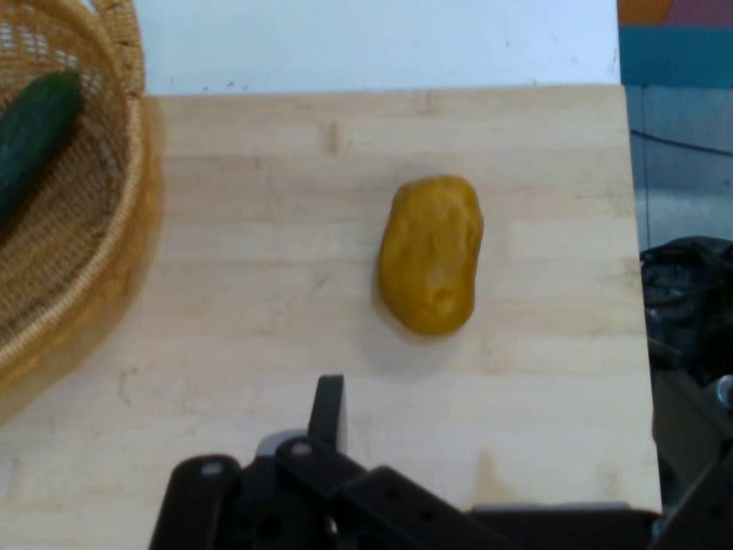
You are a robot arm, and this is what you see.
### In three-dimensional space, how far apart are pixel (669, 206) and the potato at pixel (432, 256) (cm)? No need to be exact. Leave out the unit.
112

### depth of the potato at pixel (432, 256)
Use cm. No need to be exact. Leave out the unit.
38

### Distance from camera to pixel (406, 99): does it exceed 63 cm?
no

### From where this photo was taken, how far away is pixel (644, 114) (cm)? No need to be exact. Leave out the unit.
142

